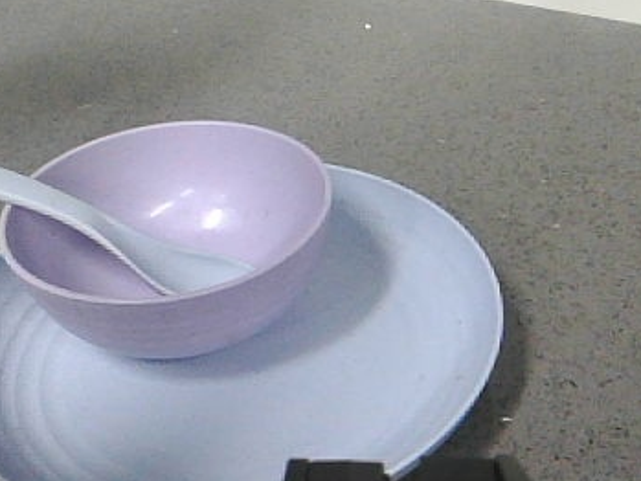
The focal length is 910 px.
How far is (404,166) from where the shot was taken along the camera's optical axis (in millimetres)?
507

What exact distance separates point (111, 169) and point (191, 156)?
0.119 feet

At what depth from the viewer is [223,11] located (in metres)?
0.696

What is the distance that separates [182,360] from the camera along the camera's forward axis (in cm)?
37.9

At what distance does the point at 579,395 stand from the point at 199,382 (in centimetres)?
15.3

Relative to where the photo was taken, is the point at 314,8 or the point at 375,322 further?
the point at 314,8

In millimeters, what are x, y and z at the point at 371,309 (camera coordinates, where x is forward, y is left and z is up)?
(398, -23, -30)

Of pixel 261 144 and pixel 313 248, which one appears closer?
pixel 313 248

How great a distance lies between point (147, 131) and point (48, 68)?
230 millimetres

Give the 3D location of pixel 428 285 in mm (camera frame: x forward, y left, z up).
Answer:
(402, -48, -20)

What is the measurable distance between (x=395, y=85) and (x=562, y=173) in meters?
0.141

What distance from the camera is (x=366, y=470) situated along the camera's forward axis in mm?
103

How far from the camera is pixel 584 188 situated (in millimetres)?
480

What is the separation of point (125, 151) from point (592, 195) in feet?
0.779

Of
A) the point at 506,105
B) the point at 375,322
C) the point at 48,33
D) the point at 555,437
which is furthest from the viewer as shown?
the point at 48,33

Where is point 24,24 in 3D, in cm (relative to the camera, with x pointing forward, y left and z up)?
(68.7, 21.1, 15.4)

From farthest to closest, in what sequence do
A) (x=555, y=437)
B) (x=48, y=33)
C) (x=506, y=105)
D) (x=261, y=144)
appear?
1. (x=48, y=33)
2. (x=506, y=105)
3. (x=261, y=144)
4. (x=555, y=437)

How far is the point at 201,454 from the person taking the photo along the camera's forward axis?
34.0 cm

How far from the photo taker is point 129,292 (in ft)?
1.335

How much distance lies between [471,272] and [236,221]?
114 millimetres

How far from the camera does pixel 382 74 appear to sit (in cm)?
60.1

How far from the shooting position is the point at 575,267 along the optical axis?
0.425 m

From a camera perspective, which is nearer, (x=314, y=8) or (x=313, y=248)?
(x=313, y=248)
